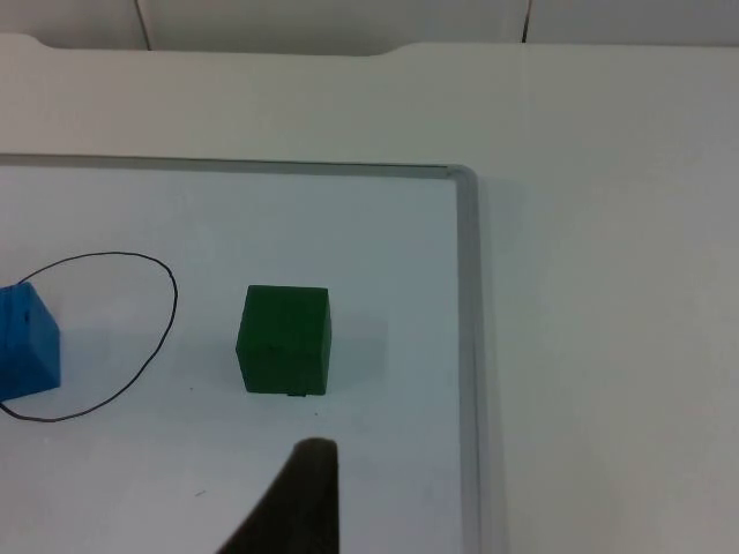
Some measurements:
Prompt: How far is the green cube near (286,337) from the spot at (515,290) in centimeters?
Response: 17.6

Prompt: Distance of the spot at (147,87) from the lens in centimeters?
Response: 67.2

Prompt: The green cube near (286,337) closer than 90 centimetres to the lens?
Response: Yes

